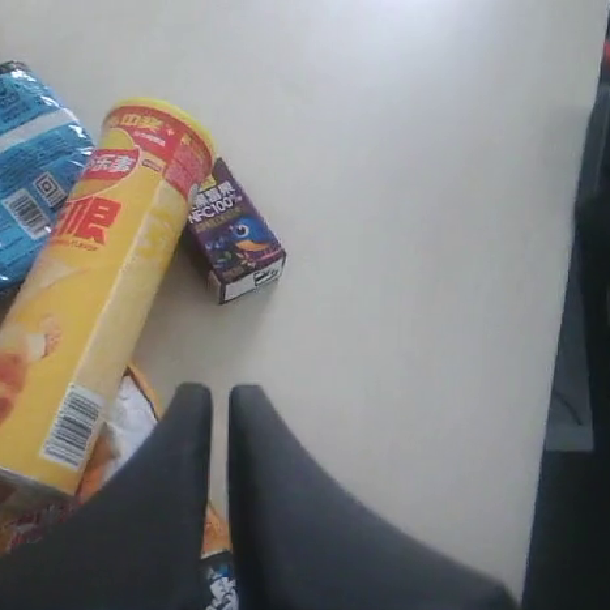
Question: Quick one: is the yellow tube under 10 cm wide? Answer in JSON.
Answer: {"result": true}

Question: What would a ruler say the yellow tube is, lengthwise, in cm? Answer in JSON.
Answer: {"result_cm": 20.8}

